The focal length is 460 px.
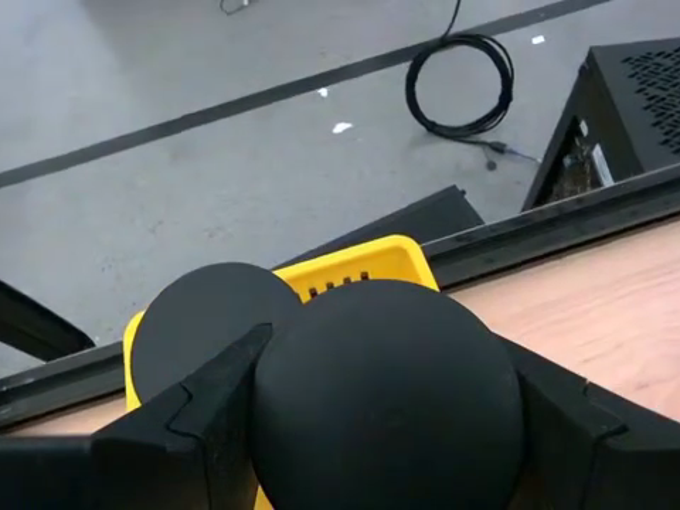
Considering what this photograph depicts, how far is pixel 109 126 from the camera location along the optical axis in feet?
4.709

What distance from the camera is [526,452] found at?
0.247 ft

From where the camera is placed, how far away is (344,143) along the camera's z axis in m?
1.321

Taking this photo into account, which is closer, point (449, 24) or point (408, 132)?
point (408, 132)

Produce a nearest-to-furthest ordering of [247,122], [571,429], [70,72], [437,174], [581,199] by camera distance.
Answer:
[571,429] → [581,199] → [437,174] → [247,122] → [70,72]

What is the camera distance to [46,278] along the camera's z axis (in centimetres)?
119.7

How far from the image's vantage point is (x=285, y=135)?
1356mm

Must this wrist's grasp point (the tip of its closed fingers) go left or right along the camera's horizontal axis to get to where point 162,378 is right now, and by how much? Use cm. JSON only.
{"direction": "left", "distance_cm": 4.7}

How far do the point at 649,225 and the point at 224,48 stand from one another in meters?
1.600

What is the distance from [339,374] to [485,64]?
1.542m

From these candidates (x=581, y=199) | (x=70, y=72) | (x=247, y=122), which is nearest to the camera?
(x=581, y=199)

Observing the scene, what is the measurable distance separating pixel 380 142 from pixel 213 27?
2.639 ft

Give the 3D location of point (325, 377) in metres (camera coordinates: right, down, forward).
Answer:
(-0.003, 0.020, 0.075)

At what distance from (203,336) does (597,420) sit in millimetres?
82

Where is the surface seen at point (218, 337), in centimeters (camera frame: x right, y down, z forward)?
(-2.9, 2.0, 10.9)

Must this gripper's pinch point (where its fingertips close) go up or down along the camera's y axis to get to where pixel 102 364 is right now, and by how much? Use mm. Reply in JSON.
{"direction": "down", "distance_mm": 29}

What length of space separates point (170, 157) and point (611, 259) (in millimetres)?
1339

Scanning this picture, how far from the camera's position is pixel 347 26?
155.1cm

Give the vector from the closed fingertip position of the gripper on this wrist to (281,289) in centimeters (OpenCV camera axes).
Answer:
(-2.0, -1.2, 0.4)

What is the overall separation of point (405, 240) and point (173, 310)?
8.1 centimetres

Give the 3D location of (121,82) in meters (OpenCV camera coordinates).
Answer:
(-0.745, -0.585, 1.525)

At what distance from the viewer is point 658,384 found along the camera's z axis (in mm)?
185

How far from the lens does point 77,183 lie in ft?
4.397

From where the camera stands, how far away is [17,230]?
1.279 m

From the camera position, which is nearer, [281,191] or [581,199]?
[581,199]

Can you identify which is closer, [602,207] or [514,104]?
[602,207]

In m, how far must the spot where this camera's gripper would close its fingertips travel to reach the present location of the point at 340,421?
0.038
